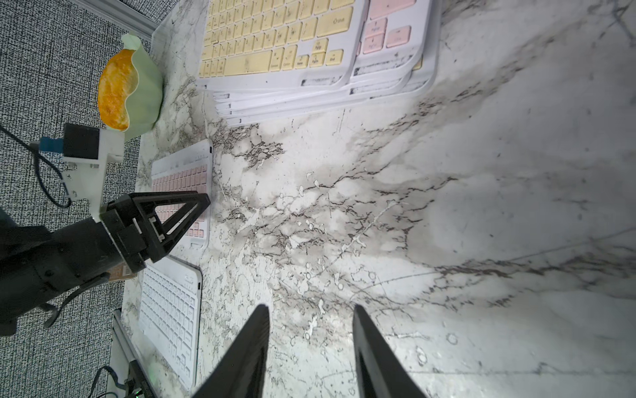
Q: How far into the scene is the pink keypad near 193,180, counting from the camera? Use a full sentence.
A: From the lens, the pink keypad near 193,180 is about 0.363 meters away.
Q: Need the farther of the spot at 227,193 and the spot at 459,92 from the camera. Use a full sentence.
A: Of the spot at 227,193 and the spot at 459,92, the camera is farther from the spot at 227,193.
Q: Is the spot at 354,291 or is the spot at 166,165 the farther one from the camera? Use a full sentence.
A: Out of the spot at 354,291 and the spot at 166,165, the one further from the camera is the spot at 166,165.
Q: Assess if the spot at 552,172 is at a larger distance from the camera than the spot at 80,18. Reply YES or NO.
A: NO
